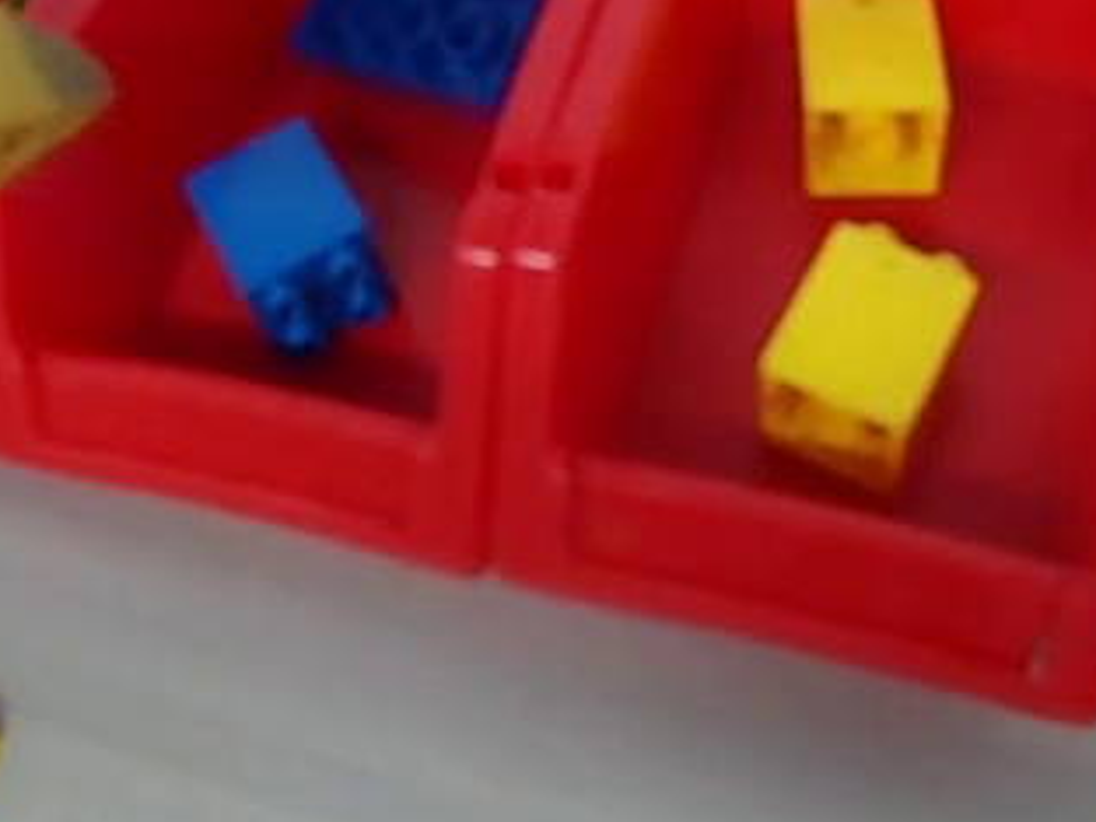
If the camera image were flipped horizontally, on which side of the yellow brick near [856, 358] would the blue lego near [418, 26] appear, right or left?
Options: right | left
Answer: right
Poking the yellow brick near [856, 358] so it moves toward the image's vertical centre line: right or left side?
Options: right | left
Answer: right
If detections are sorted by top-left-origin y in ascending order, which comes first, the yellow brick near [856, 358] or the blue lego near [418, 26]?
Options: the blue lego | the yellow brick
Answer: the blue lego
